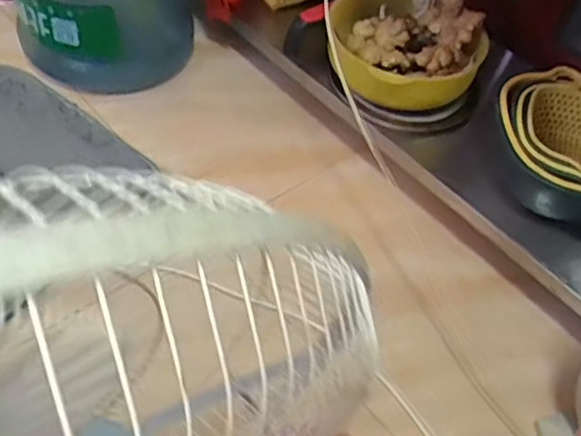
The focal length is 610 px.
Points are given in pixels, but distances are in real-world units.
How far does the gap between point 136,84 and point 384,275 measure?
0.491 meters

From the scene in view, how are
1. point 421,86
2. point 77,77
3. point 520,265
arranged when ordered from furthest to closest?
point 77,77 → point 421,86 → point 520,265

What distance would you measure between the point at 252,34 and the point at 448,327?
1.844 feet

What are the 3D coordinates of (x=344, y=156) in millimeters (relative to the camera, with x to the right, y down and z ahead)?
(83, -93, 933)

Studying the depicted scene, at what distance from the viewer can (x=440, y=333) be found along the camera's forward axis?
2.508 feet

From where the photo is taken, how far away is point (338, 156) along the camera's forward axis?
93.6 cm

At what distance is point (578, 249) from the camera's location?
758 mm

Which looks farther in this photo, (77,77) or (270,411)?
(77,77)

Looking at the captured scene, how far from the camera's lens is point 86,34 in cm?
88.6

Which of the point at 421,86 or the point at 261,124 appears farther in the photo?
the point at 261,124

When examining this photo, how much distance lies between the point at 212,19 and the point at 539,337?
0.705 meters

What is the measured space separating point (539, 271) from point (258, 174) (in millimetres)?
414

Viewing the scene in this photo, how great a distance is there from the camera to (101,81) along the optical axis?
96.3 cm

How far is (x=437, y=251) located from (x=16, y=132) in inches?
24.06

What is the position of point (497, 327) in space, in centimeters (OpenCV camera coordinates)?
(26.8, 14.2, 77.9)

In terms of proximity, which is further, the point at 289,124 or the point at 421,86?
the point at 289,124

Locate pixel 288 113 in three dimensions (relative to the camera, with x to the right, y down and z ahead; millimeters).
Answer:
(-3, -169, 995)

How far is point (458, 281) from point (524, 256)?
0.329 feet

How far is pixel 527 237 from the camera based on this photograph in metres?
0.811

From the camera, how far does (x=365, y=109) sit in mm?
893

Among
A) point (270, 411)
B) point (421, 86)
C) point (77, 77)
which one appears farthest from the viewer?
point (77, 77)

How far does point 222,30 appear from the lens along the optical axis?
1055mm

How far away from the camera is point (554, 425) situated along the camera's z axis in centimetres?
67.3
